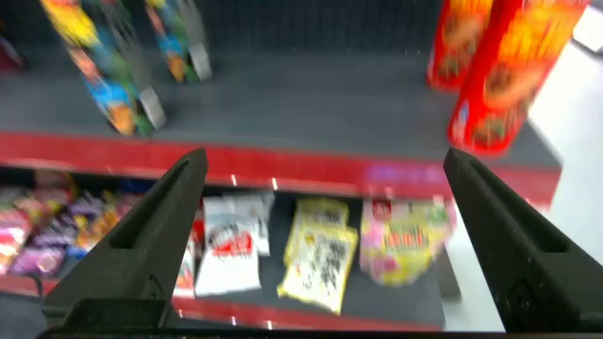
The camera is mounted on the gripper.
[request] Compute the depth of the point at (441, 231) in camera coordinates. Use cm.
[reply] About 57.7 cm.
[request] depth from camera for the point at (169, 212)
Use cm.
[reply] Roughly 9.3 cm.
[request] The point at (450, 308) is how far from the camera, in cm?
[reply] I'd say 114.4 cm.
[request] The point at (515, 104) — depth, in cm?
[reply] Roughly 28.6 cm from the viewpoint.
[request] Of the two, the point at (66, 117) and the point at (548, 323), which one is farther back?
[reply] The point at (66, 117) is further away.
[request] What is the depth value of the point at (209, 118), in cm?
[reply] Depth: 39.4 cm.
